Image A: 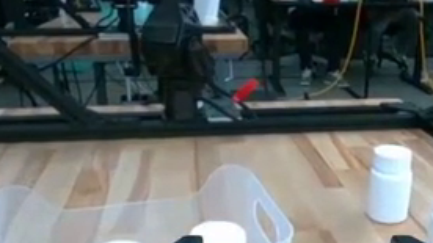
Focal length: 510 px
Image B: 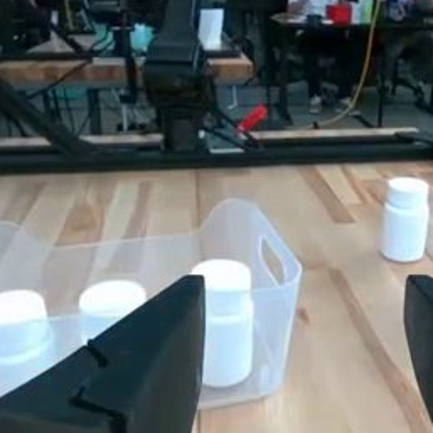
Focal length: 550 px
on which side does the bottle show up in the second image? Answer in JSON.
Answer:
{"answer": "right"}
